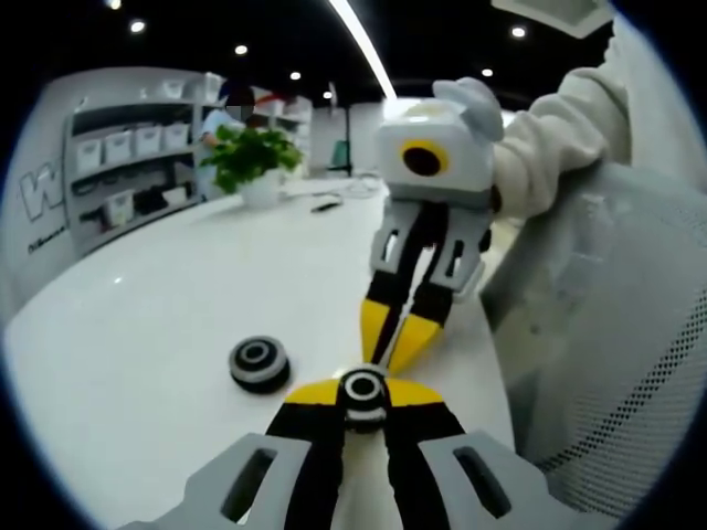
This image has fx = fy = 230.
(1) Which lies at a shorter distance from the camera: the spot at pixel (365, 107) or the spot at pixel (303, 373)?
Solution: spot at pixel (303, 373)
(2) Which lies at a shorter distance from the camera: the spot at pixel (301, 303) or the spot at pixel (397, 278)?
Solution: spot at pixel (397, 278)
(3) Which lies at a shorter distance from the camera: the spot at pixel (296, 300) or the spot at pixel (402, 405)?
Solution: spot at pixel (402, 405)
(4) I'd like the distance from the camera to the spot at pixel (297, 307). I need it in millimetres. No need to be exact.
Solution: 223
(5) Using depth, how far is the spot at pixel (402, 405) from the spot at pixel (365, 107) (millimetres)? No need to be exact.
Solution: 5715
